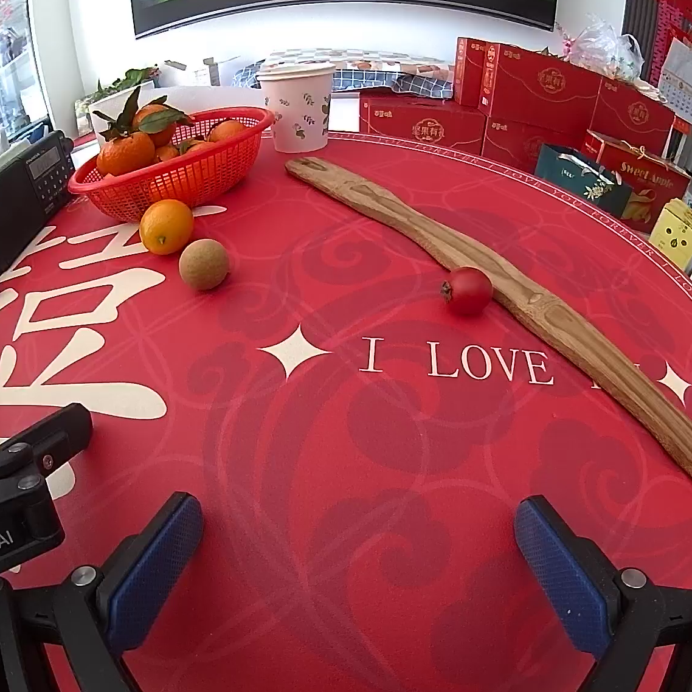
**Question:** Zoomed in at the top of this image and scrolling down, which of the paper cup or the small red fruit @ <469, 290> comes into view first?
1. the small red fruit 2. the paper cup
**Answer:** 2. the paper cup

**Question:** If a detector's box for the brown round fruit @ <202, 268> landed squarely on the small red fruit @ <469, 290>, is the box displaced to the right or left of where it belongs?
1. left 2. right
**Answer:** 2. right

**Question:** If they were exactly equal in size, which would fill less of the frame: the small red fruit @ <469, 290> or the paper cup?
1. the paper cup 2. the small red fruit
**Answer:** 1. the paper cup

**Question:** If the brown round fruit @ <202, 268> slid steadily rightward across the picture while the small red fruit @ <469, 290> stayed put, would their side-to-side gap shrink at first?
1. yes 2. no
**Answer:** 1. yes

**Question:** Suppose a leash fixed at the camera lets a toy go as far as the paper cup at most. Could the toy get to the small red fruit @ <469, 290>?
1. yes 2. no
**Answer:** 1. yes

